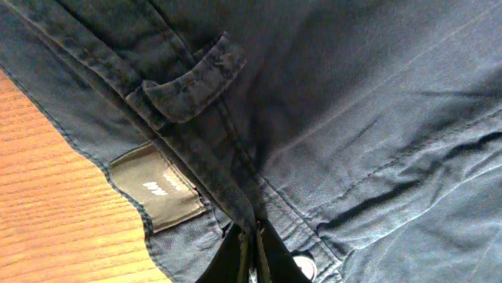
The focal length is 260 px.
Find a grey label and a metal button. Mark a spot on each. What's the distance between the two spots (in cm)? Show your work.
Grey label: at (149, 178), depth ≈ 11.8 cm
Metal button: at (306, 262), depth ≈ 15.1 cm
Offset across the image ≈ 9.7 cm
Depth offset = 15.1 - 11.8 = 3.3 cm
Straight-line distance = sqrt(offset across the image^2 + depth offset^2) = sqrt(9.7^2 + 3.3^2) = 10.2 cm
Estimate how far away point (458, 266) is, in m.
0.17
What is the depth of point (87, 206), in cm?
12.7
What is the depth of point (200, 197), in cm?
12.3
